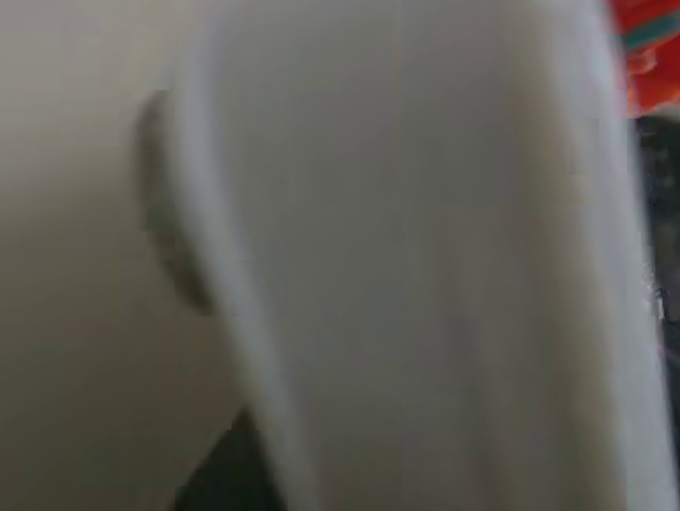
Camera distance of the spot at x=214, y=273, in mm? Answer: Approx. 60 mm
Is the gap between the camera and the spot at x=604, y=50 smaller than 32 mm? Answer yes or no. Answer: No
What's the depth to the spot at x=389, y=149, in mm? Answer: Approx. 56 mm
Can you estimate how far the spot at x=507, y=200 is from the spot at x=619, y=131, in mm? Answer: Approx. 11 mm
What is the Euclidean distance between the spot at x=550, y=455 and the spot at x=604, y=50, in mm? Answer: Approx. 34 mm
What is the direct line distance between the spot at x=214, y=273 and the spot at x=527, y=244, in mm? Answer: Approx. 26 mm
Give me the range from the camera to the spot at x=527, y=244. I need it in mm. Answer: Approx. 54 mm
depth from camera for the spot at x=619, y=131
I need it in mm. Answer: Approx. 56 mm
